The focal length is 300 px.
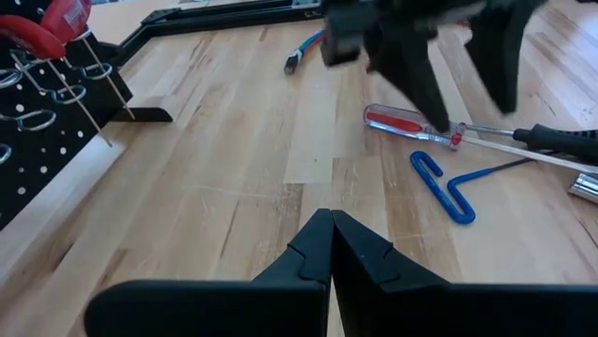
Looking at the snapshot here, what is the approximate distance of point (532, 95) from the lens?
31.0cm

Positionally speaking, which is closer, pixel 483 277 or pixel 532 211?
pixel 483 277

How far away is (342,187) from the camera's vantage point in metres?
0.26

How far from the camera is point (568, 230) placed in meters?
0.21

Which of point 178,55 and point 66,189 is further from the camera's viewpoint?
point 178,55

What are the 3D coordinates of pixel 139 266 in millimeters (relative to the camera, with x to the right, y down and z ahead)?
(-127, 75, 236)

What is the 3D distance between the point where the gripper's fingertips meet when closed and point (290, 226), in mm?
136

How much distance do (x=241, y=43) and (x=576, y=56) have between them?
45.4 centimetres

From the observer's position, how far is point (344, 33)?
0.20 m

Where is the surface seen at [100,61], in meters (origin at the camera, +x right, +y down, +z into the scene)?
(-0.208, -0.113, 0.309)

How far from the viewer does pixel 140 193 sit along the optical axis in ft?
0.96

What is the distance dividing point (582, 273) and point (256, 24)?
55.7cm

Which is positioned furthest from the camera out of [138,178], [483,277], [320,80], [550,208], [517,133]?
[320,80]

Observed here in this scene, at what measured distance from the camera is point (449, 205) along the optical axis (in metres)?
0.23

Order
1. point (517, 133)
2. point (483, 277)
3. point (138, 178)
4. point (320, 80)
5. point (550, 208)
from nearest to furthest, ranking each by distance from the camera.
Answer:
point (483, 277) < point (550, 208) < point (517, 133) < point (138, 178) < point (320, 80)

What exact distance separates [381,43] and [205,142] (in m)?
0.21

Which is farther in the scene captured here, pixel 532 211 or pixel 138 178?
pixel 138 178

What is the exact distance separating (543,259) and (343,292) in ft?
0.61

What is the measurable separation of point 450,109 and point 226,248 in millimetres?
260

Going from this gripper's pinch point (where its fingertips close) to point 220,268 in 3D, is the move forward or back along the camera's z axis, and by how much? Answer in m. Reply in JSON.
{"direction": "forward", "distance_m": 0.116}

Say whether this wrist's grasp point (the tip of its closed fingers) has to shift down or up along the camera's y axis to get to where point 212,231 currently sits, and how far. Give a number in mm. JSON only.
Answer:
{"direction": "down", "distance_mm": 31}

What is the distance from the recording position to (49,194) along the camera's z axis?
0.31m

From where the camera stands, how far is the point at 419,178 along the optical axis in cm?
25.7

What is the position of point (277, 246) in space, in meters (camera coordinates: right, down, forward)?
(-0.019, 0.057, 0.231)

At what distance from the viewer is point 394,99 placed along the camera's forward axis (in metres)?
0.34

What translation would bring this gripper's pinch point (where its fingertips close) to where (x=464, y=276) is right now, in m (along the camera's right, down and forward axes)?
(0.096, 0.050, 0.086)

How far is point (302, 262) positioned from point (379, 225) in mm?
177
